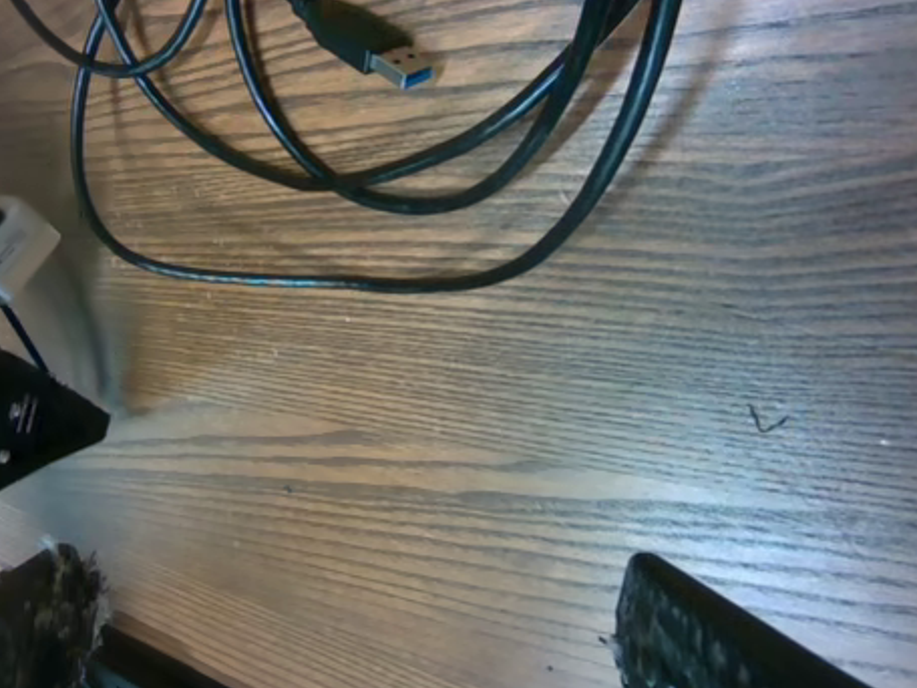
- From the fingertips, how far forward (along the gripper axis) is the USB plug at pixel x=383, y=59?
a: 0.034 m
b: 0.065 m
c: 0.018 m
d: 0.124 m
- d: 0.124 m
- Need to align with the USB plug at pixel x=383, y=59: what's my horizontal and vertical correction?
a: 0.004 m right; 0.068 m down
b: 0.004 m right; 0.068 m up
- b: 0.004 m right; 0.068 m up
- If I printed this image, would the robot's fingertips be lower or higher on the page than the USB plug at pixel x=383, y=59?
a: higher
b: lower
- b: lower
